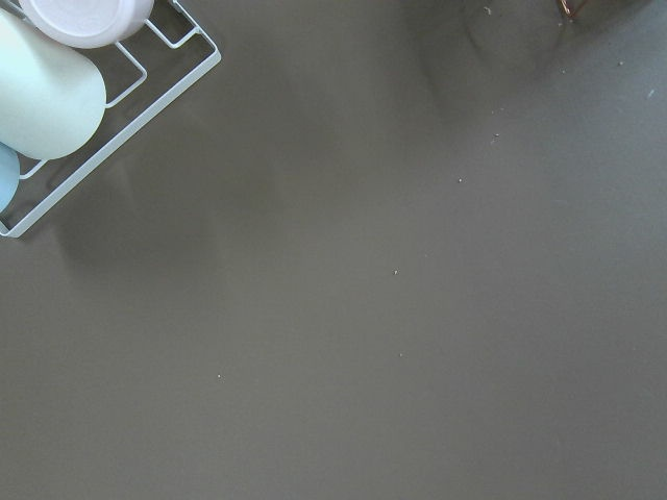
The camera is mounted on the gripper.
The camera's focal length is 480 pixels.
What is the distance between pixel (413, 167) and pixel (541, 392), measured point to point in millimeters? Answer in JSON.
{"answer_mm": 206}
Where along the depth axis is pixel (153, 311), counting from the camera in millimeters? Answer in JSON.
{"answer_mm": 388}
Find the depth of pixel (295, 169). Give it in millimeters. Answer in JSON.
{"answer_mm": 395}
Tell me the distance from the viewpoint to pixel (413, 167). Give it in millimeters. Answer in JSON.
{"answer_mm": 394}
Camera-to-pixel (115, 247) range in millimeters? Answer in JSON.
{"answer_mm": 392}
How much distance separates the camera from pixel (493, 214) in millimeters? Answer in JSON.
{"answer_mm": 391}
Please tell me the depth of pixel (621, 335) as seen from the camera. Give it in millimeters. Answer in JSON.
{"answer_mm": 384}
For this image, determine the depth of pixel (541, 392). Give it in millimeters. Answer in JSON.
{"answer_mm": 382}
